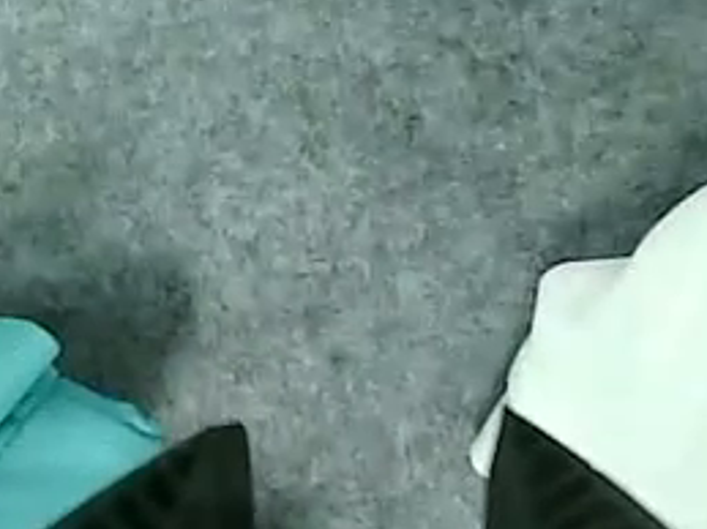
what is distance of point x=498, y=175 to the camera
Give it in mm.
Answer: about 225 millimetres
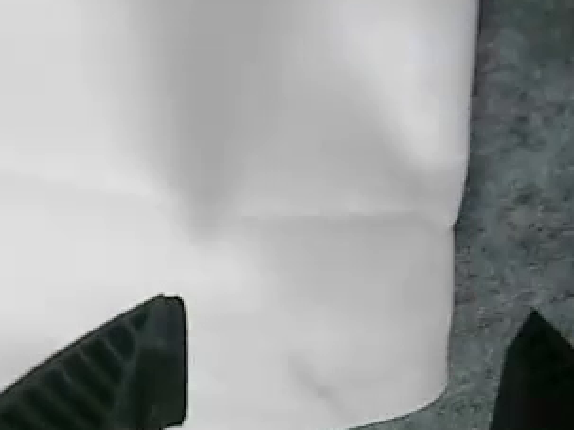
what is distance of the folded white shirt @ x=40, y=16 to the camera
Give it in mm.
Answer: about 140 millimetres
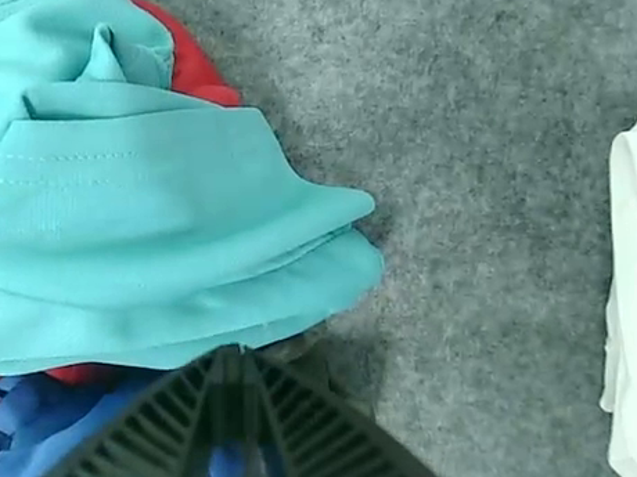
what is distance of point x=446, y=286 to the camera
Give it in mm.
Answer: about 260 millimetres
